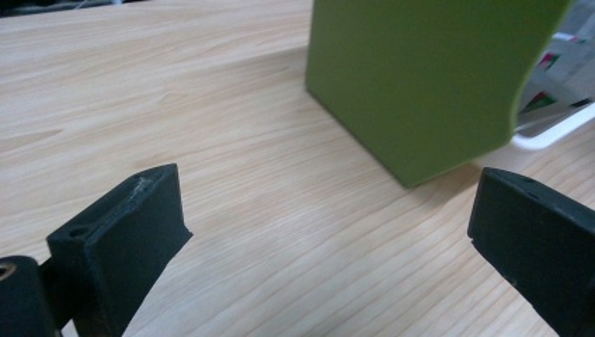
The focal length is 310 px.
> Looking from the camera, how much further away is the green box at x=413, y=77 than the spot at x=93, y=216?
3.6 inches
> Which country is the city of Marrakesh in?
Morocco
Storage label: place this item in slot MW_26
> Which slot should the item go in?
MW_26
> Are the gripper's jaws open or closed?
Open
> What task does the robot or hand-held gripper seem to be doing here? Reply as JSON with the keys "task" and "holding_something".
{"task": "unclear, perhaps moving over a tabletop to reach for something", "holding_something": false}
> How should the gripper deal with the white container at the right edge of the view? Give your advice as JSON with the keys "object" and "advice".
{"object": "white container", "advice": "Move the view to see all of it first, then approach slowly and keep it level so its contents don't spill."}
